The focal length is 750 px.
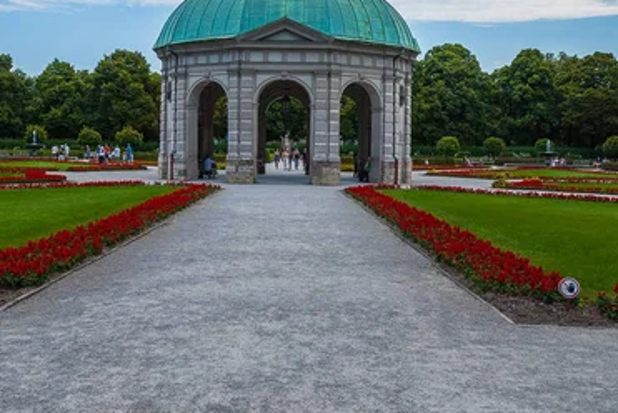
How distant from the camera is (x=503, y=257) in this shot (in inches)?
542

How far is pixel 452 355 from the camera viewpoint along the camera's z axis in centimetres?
901

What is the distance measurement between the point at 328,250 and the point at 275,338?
7555mm

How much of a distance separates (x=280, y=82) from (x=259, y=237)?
3112 centimetres

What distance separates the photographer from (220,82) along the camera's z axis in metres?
42.3

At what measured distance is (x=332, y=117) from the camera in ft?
138

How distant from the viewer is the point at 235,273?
13.8 meters

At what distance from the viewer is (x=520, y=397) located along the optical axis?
24.9 feet

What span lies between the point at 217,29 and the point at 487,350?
36.0 meters

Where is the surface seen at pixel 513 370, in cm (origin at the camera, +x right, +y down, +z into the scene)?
(226, 181, 851)

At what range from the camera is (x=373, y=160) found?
4518 centimetres

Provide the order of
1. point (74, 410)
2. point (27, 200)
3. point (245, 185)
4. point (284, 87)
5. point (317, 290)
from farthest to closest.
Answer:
point (284, 87), point (245, 185), point (27, 200), point (317, 290), point (74, 410)

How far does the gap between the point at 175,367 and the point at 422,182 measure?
129ft

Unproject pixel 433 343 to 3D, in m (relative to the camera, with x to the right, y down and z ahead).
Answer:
(1.55, 1.70, 9.50)

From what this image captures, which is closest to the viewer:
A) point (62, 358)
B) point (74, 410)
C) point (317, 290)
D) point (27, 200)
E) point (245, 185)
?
point (74, 410)

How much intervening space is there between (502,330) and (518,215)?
1491 centimetres

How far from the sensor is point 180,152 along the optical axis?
144 feet

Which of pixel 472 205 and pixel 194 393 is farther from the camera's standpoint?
pixel 472 205

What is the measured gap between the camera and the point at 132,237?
60.4ft

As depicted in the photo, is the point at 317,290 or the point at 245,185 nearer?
the point at 317,290

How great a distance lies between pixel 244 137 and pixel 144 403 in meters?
35.2

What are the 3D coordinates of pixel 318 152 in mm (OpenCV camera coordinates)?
(541, -3041, 41720)

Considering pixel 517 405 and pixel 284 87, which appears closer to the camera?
pixel 517 405
